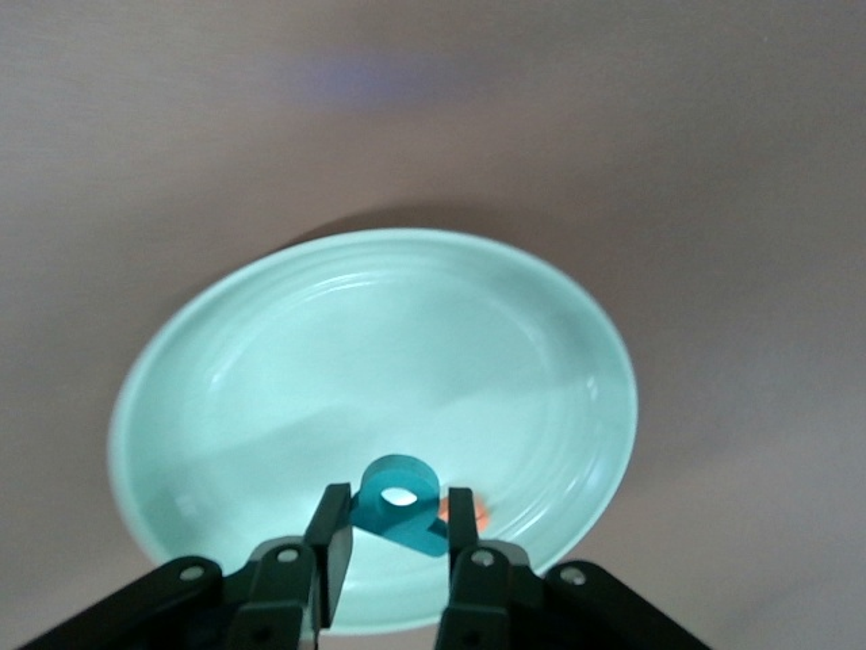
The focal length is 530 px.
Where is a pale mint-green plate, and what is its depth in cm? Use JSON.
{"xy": [443, 348], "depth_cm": 20.2}
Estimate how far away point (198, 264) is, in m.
0.18
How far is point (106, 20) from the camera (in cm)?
14.2
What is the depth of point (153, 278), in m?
0.18
